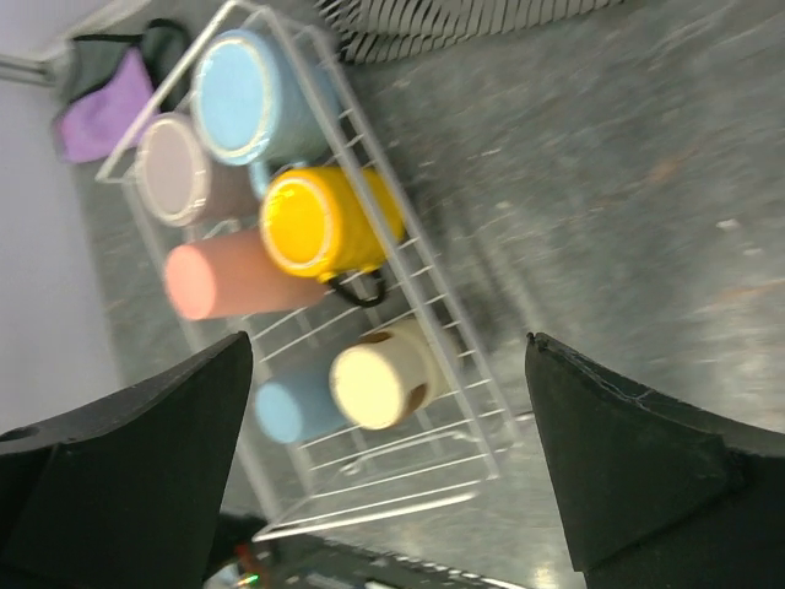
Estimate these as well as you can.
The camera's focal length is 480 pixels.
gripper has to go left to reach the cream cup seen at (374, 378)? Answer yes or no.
yes
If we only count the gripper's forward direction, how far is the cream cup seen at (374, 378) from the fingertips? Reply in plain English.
Projected onto the approach axis, the distance from the fingertips to the cream cup seen at (374, 378) comes to 0.091 m.
